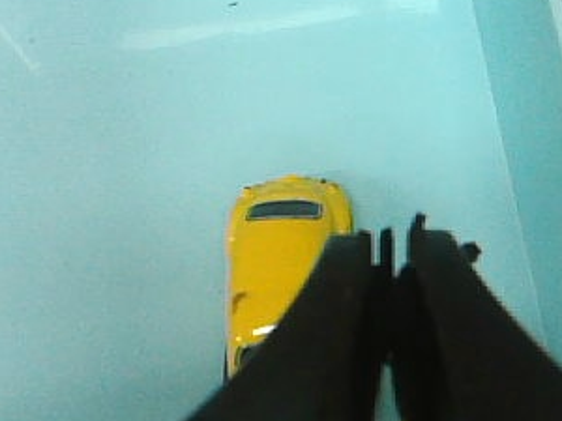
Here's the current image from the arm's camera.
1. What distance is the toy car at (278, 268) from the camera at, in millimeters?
approx. 321 millimeters
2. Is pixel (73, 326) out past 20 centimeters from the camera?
yes
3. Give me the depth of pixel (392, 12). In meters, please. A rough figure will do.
approx. 0.38 meters
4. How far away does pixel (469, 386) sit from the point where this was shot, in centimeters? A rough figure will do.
approx. 8 centimeters
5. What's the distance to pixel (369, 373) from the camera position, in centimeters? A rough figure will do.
approx. 11 centimeters
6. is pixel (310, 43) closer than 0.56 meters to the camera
yes
